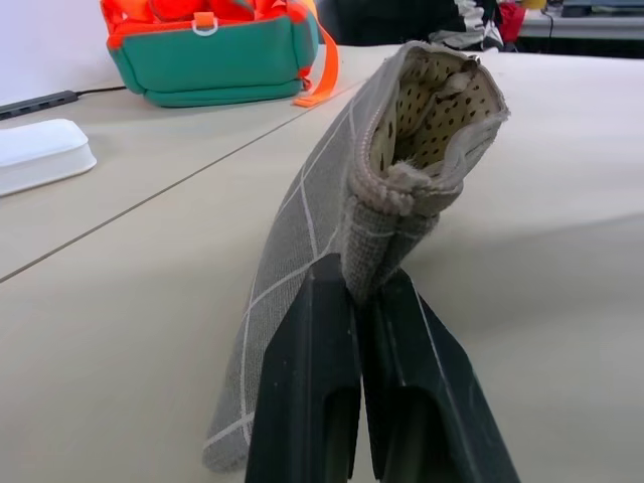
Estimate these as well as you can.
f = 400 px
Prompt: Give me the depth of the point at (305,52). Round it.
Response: About 0.44 m.

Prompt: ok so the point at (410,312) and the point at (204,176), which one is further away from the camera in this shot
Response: The point at (204,176).

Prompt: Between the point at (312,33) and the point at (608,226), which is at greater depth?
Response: The point at (312,33).

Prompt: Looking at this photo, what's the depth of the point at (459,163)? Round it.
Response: About 0.07 m.

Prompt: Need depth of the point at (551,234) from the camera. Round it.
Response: About 0.22 m.

